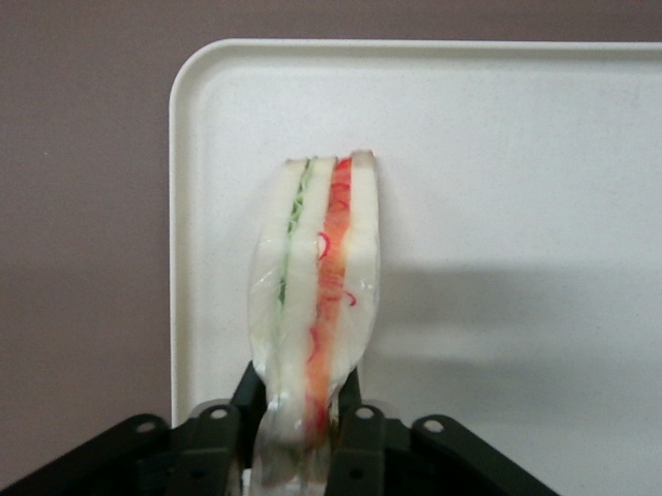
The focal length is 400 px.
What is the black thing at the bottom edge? A robot gripper
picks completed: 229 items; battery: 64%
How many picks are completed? 229 items have been picked.
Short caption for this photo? Gripper holding a wrapped sandwich
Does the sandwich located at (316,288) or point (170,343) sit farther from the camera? Point (170,343) is the more distant one.
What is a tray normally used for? It is used for carrying or holding items such as food.
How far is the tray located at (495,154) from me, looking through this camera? The tray located at (495,154) sits about 20.4cm away.
